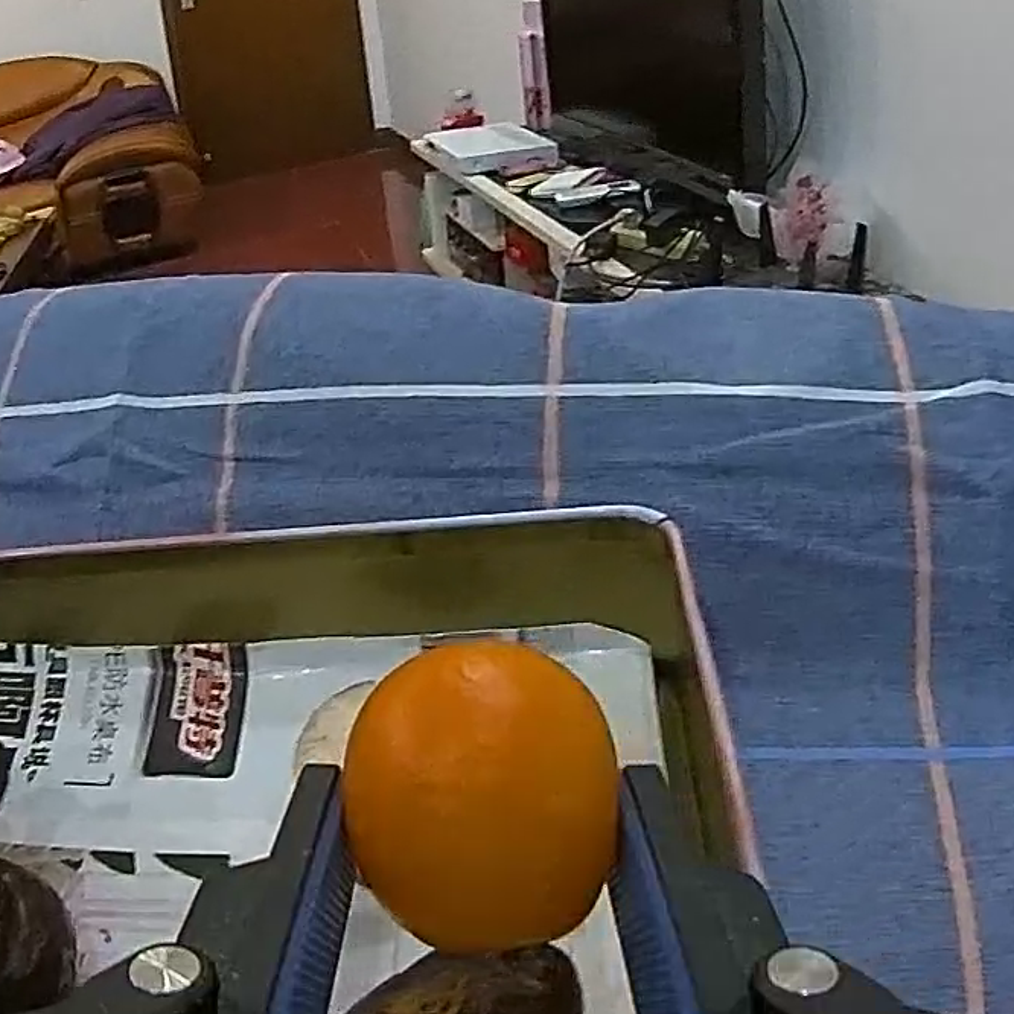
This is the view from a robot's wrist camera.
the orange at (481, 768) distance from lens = 10 centimetres
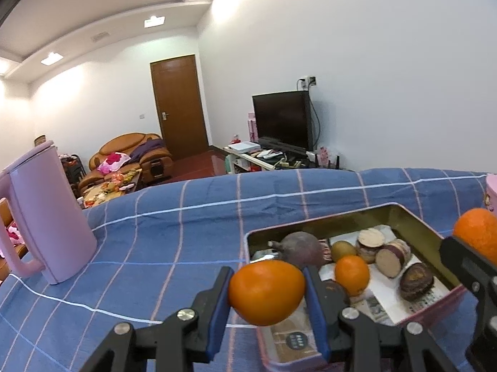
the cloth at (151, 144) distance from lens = 302 centimetres
